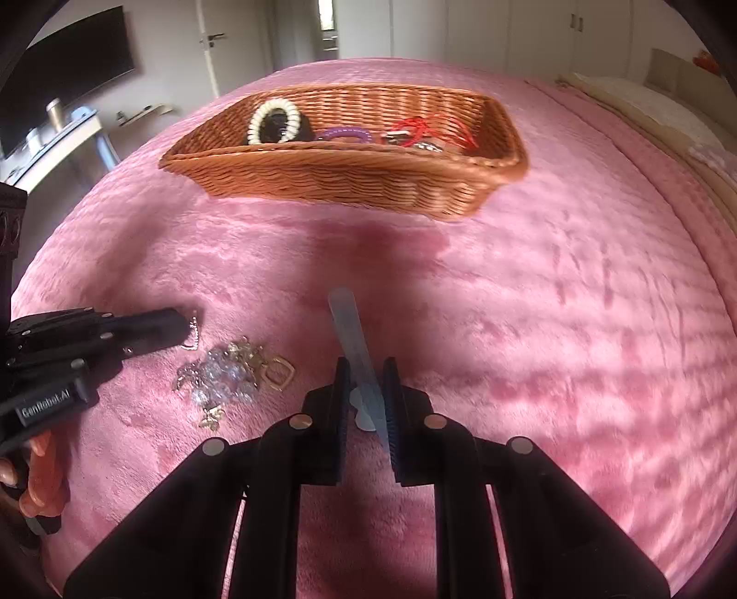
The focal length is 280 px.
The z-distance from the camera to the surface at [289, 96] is 10.4 in.
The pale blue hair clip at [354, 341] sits 5.1 in from the camera.
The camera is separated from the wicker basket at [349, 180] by 6.7 in.
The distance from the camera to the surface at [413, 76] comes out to 22.3 in.
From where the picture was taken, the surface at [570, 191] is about 8.7 in away.
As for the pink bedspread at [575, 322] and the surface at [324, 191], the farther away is the surface at [324, 191].
